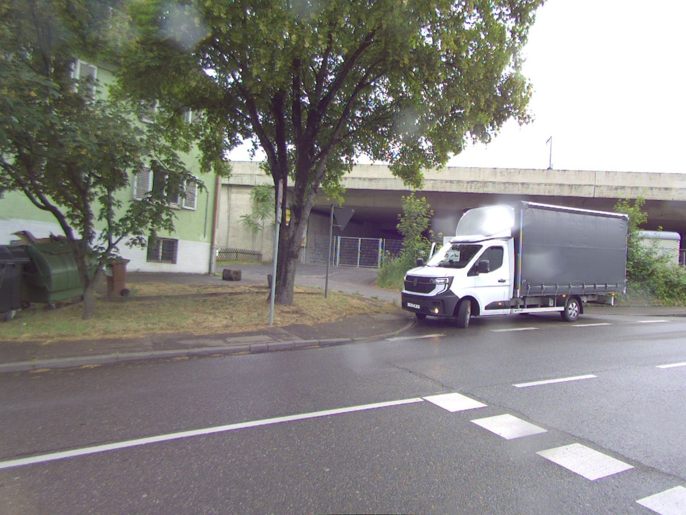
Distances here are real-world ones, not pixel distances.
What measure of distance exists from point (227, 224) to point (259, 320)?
81.5 feet

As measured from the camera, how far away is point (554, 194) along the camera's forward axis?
29409 mm

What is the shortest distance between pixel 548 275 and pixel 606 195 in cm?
2169

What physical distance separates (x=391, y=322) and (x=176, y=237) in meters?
11.0

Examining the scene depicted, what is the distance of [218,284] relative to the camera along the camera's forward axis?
13638 mm

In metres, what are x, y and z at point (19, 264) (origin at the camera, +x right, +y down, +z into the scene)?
(-6.44, 0.13, 8.87)

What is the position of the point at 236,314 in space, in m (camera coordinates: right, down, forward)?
(-2.48, 1.28, 10.04)

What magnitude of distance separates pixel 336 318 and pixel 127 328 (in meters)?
4.42

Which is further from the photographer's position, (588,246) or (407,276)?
(588,246)

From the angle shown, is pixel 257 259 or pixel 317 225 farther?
pixel 317 225

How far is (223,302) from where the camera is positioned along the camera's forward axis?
11043mm

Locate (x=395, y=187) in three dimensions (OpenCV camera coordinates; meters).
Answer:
(3.86, -4.89, 30.56)

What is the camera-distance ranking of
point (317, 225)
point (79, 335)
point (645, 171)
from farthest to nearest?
point (317, 225) → point (645, 171) → point (79, 335)

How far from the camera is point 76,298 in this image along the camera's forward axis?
1005cm

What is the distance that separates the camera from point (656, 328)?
10367 millimetres

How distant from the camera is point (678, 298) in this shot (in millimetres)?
17171

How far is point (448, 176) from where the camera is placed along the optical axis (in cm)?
2954

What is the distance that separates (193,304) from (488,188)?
23726mm

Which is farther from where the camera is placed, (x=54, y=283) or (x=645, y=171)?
(x=645, y=171)

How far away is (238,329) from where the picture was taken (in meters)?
8.84

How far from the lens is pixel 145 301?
35.1 feet

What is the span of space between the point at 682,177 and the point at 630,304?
16.6 meters

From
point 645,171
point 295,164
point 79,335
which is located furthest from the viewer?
point 645,171
